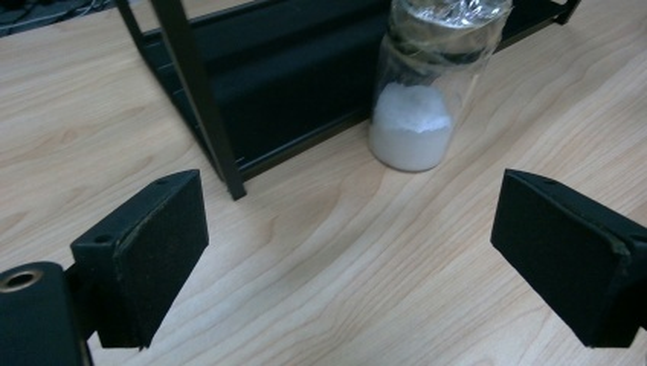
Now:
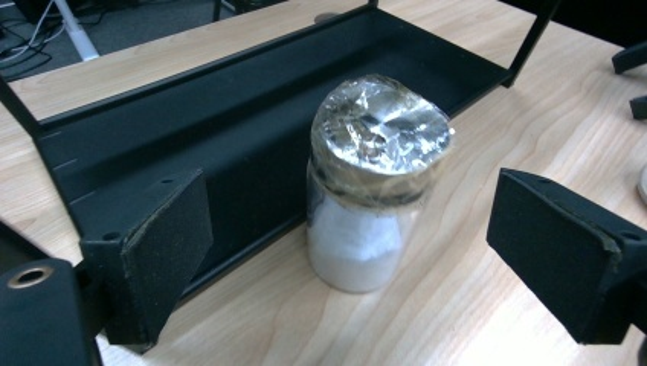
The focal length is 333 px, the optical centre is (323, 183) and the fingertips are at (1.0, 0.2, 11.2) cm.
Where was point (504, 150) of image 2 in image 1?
[552, 76]
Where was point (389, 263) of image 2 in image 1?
[441, 139]
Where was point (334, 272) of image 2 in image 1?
[392, 148]
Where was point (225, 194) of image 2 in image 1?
[297, 92]
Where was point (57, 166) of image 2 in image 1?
[160, 67]
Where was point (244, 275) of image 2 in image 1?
[314, 154]
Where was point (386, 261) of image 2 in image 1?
[439, 136]
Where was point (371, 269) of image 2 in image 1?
[425, 143]
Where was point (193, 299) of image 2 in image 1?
[274, 167]
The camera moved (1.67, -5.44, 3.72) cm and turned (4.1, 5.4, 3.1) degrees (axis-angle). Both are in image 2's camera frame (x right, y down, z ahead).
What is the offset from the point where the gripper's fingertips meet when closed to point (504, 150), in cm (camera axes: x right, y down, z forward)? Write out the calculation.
In image 1: (552, 76)
Lens distortion: small
With the camera's turn undone = (552, 76) rotated by (-4.1, -5.4, -3.1) degrees = (500, 96)
Parallax in y = 96 - 150 = -54 px
Pixels from centre = 96 - 183 = -87 px
Depth = (focal length * move down - pixels from centre * move ahead) / parallax = (333 * (-5.44) - (-87) * 3.72) / (-54) = (-1811.52 - (-323.64)) / (-54) = -1487.88 / (-54) = 27.6 cm
Right of the camera = (x - centre x) * depth / focal length = (504 - 323) * 27.6 / 333 = 15.0 cm
Down from the camera = (y - centre y) * depth / focal length = (150 - 183) * 27.6 / 333 = -2.7 cm
Offset = (right, down, depth) - fingertips = (15.0, -2.7, 27.6) - (1.0, 0.2, 11.2) = (14.0, -2.9, 16.4) cm
Between the fingers? no
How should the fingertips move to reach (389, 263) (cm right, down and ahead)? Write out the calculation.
In image 1: (441, 139)
Lens distortion: small
With the camera's turn undone = (441, 139) rotated by (-4.1, -5.4, -3.1) degrees = (404, 159)
Parallax in y = 159 - 263 = -104 px
Pixels from centre = 159 - 183 = -24 px
Depth = (focal length * move down - pixels from centre * move ahead) / parallax = (333 * (-5.44) - (-24) * 3.72) / (-104) = (-1811.52 - (-89.28)) / (-104) = -1722.24 / (-104) = 16.6 cm
Right of the camera = (x - centre x) * depth / focal length = (389 - 323) * 16.6 / 333 = 3.3 cm
Down from the camera = (y - centre y) * depth / focal length = (263 - 183) * 16.6 / 333 = 4.0 cm
Offset = (right, down, depth) - fingertips = (3.3, 4.0, 16.6) - (1.0, 0.2, 11.2) = (2.3, 3.8, 5.4) cm
Between the fingers? no
